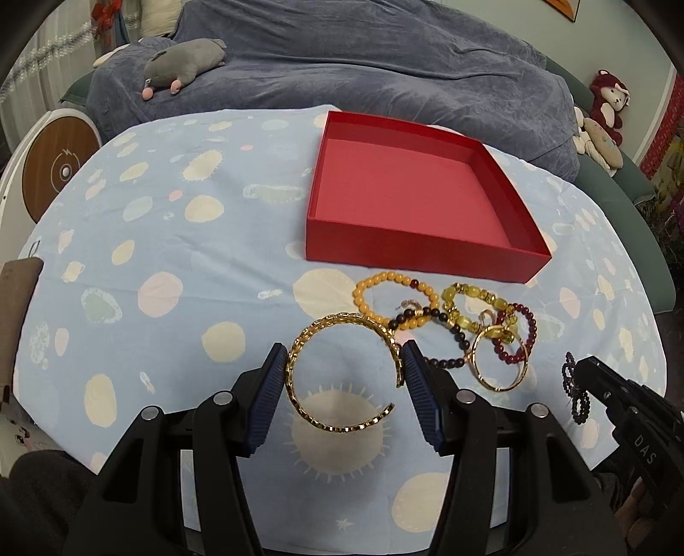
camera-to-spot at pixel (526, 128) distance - 78.5 cm.
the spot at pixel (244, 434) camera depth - 6.1 cm.
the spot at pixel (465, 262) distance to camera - 21.7 cm.
